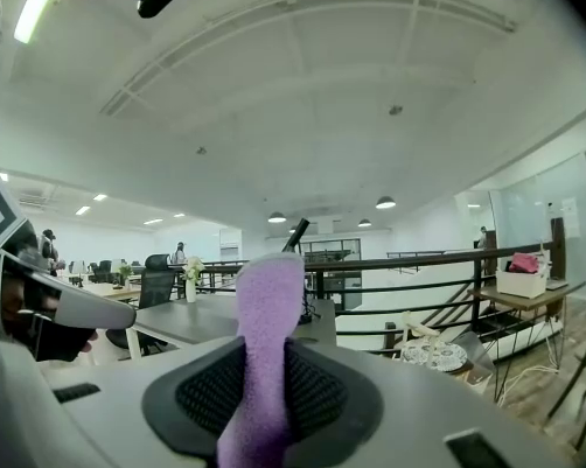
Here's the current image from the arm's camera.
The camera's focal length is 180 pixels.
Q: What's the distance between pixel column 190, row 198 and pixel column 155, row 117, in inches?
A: 72.3 in
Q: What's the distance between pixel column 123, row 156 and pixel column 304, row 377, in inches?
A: 138.6 in
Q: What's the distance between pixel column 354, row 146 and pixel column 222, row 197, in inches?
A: 135.4 in
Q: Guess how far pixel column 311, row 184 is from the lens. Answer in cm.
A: 511.2 cm
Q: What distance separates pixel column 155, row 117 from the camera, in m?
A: 2.239 m
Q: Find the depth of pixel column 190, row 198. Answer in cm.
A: 352.8 cm
